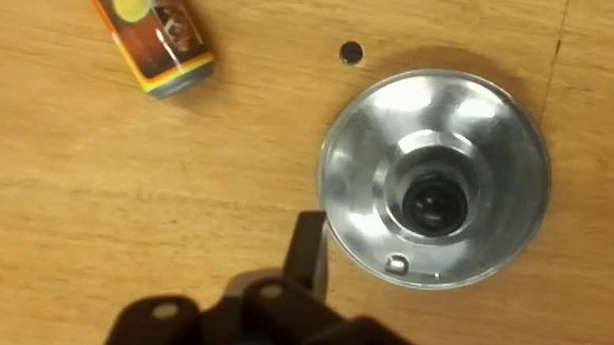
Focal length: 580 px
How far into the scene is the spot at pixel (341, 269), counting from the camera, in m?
0.264
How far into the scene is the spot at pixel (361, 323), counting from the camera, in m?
0.096
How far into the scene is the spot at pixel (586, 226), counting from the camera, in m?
0.238
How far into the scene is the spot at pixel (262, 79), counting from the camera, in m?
0.243
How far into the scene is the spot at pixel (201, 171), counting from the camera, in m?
0.260
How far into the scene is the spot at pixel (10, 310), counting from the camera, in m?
0.299
